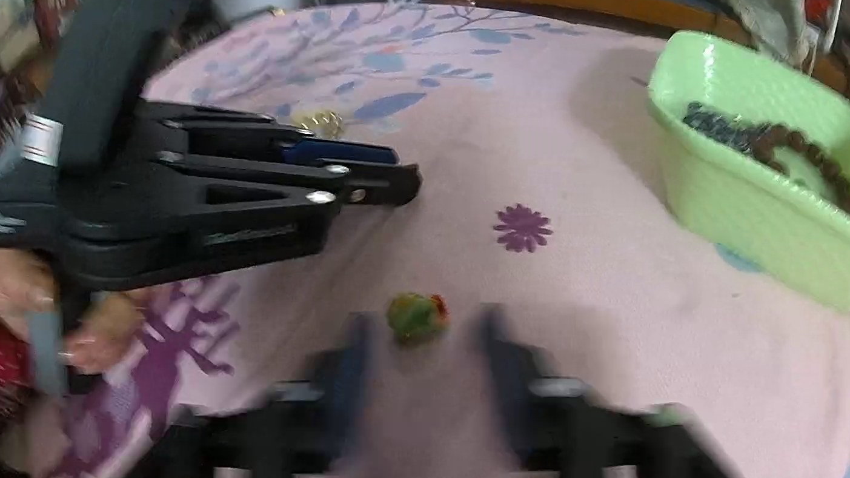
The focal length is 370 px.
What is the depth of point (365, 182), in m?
0.148
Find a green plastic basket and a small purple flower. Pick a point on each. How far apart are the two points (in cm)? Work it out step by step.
Green plastic basket: at (723, 195), depth ≈ 10.6 cm
Small purple flower: at (524, 228), depth ≈ 15.3 cm
Difference in the image plane ≈ 7.0 cm
Depth difference = 15.3 − 10.6 = 4.7 cm
Total distance = √(difference in the image plane² + depth difference²) = √(7.0² + 4.7²) = 8.4 cm
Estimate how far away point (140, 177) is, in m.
0.082
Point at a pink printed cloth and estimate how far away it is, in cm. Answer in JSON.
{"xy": [524, 121], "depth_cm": 20.8}
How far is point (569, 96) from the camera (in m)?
0.225
